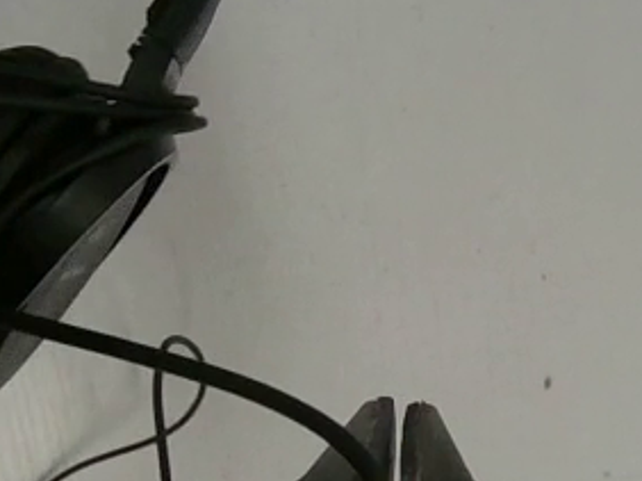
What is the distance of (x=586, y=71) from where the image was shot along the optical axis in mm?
461

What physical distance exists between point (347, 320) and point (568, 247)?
0.451ft

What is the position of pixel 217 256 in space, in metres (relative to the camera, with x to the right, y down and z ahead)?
(-0.040, 0.007, 0.365)

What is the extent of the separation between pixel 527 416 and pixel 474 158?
134 millimetres

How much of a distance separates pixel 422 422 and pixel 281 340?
0.252 metres

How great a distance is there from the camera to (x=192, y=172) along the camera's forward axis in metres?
0.359

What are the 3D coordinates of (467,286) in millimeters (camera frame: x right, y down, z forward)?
(71, 22, 426)

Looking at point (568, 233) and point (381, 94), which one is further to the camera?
point (568, 233)

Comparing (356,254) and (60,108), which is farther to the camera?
(356,254)

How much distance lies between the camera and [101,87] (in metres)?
0.166

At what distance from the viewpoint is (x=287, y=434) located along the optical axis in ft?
1.247

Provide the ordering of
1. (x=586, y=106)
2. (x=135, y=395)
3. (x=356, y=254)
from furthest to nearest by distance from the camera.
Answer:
(x=586, y=106)
(x=356, y=254)
(x=135, y=395)

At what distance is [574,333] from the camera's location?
0.460 metres

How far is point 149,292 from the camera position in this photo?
0.351 m

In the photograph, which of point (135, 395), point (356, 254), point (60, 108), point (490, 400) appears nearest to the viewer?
point (60, 108)

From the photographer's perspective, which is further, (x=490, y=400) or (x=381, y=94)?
(x=490, y=400)

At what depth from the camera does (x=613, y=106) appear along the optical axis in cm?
47.1

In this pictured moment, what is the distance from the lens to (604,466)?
0.475m

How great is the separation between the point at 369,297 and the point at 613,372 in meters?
0.166

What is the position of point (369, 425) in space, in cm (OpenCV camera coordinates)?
(0.7, 2.7, 12.9)

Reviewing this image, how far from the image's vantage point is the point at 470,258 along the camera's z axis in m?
0.426

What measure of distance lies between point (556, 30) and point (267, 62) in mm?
163
